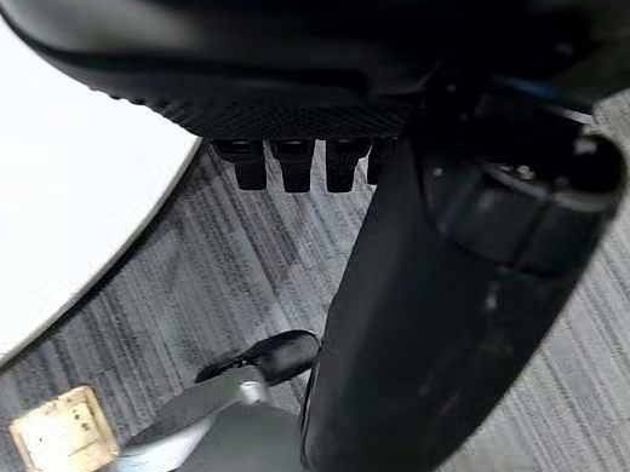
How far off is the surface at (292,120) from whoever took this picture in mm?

71

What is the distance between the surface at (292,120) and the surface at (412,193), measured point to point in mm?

33

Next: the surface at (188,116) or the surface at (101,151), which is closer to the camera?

surface at (188,116)

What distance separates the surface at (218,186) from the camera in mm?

639

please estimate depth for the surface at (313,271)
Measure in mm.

631

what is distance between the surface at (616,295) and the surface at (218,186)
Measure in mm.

738

